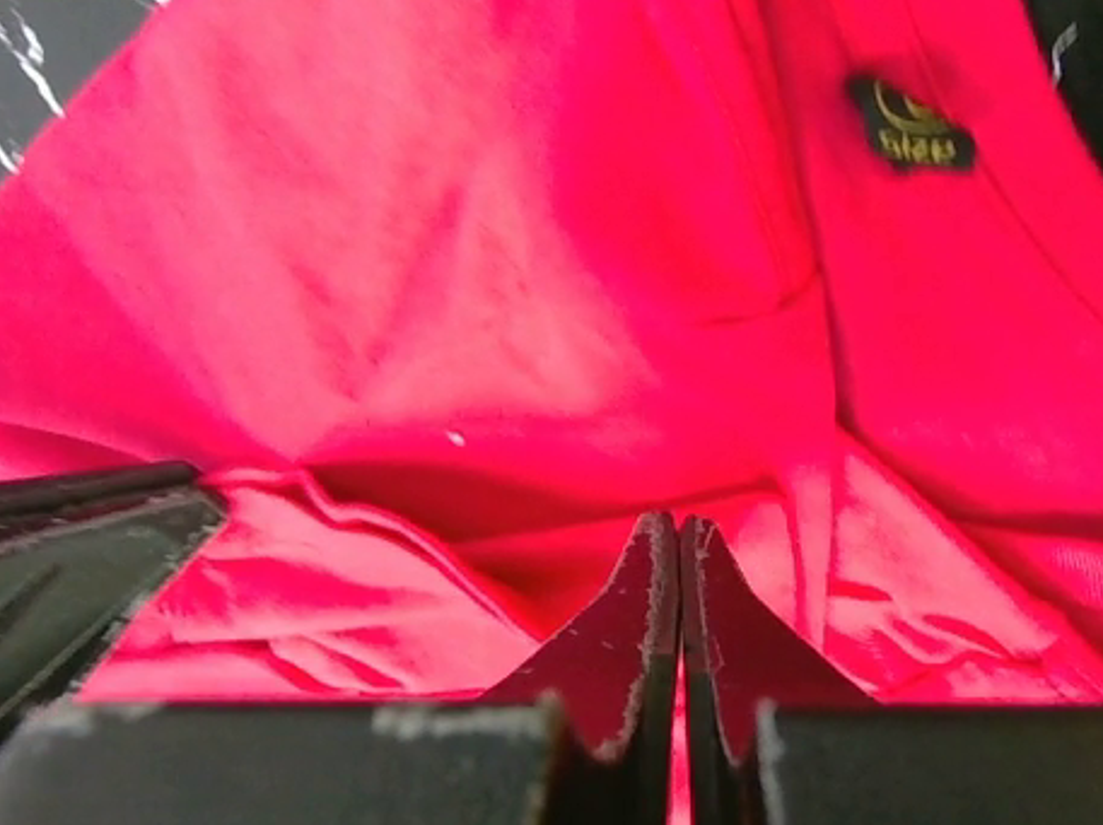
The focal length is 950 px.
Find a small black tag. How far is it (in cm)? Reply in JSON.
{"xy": [913, 136], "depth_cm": 13.2}
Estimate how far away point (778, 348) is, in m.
0.149
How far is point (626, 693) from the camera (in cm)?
8.2
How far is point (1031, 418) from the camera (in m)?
0.149
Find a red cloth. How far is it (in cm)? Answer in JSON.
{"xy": [479, 227], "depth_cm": 16.1}
